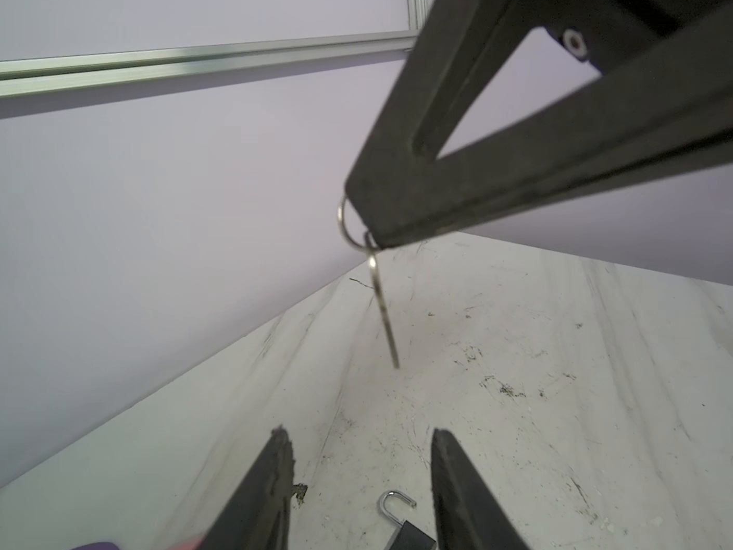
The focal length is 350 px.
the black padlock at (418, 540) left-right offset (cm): 4.4 to the right
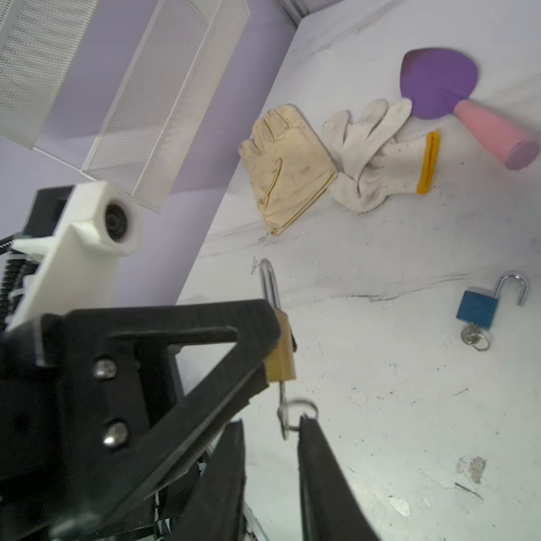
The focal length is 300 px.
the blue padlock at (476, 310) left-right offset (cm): 17.7 to the right
